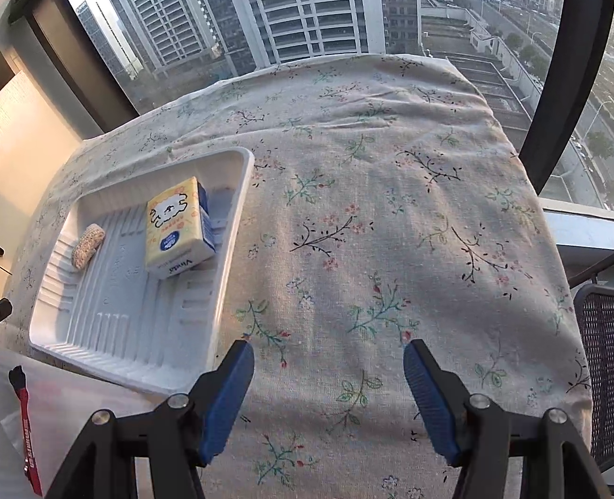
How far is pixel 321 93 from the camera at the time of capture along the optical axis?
30.3cm

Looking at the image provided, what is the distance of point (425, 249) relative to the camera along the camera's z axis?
0.179 metres

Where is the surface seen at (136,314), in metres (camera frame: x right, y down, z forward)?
(-0.146, 0.052, 0.210)

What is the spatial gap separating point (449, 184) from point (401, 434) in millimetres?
181

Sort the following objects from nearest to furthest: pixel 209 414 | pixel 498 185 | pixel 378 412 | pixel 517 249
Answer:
pixel 209 414 < pixel 378 412 < pixel 517 249 < pixel 498 185

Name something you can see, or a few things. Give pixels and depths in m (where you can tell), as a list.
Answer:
- red strap (27, 424)
- tray (129, 345): 0.196 m

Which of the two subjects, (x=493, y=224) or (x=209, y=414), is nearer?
(x=209, y=414)

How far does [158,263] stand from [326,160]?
0.160 meters

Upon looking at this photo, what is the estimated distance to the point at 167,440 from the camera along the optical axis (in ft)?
0.186

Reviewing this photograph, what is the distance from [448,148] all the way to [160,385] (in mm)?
284

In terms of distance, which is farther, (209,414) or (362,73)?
(362,73)

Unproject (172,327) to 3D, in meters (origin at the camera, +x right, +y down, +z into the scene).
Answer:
(-0.102, 0.057, 0.194)

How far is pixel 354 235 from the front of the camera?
0.652 feet

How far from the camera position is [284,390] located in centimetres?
15.6

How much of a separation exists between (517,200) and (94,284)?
401 millimetres

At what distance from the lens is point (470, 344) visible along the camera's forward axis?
0.144 metres

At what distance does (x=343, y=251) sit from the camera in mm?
195

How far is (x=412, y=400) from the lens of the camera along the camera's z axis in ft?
0.451
